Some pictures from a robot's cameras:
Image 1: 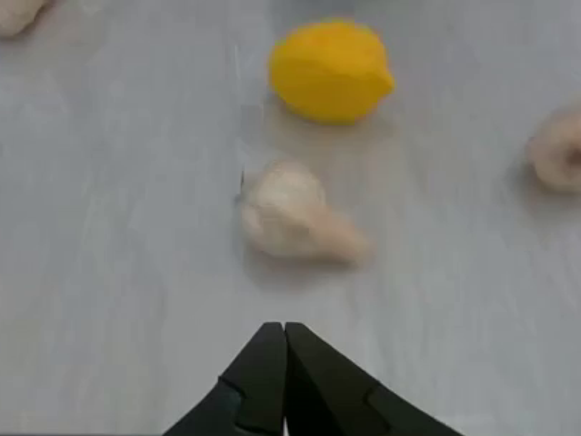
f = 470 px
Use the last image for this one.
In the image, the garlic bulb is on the right.
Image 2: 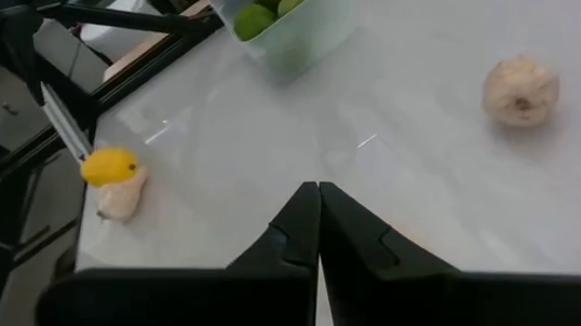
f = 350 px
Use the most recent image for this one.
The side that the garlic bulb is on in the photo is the right.
